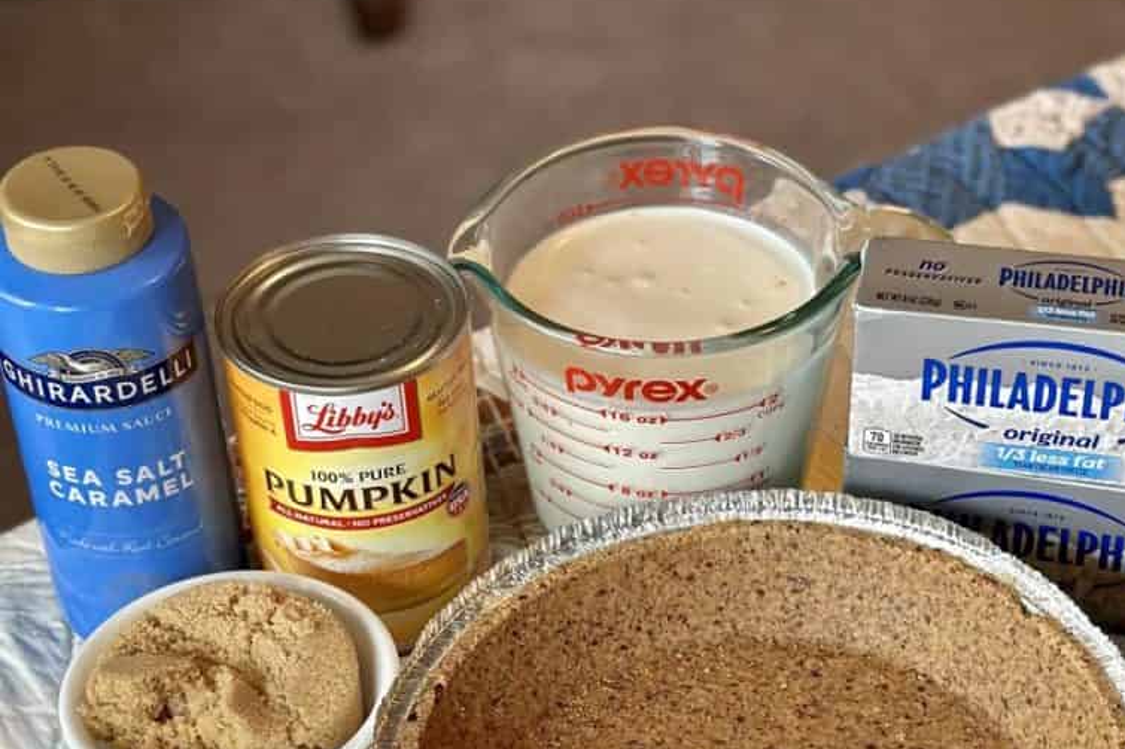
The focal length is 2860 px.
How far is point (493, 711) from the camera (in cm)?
85.1
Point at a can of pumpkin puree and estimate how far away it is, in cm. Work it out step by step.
Position in the image: (358, 420)
Opposite edges: (318, 237), (406, 644)
Apparent size = sqrt((406 - 318)^2 + (644 - 237)^2) = 416 px
Physical size ≈ 12.5 cm
Depth = focal length * physical size / apparent size = 2860 * 12.5 / 416 = 85.9 cm
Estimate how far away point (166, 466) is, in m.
0.862
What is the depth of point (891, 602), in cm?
87.8
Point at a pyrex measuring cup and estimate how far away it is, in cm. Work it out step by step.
Position in the image: (660, 383)
Opposite edges: (592, 515), (729, 140)
Apparent size = sqrt((729 - 592)^2 + (515 - 140)^2) = 399 px
Physical size ≈ 12.5 cm
Depth = focal length * physical size / apparent size = 2860 * 12.5 / 399 = 89.6 cm
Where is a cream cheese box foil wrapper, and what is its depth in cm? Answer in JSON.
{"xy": [1063, 365], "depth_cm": 85.0}
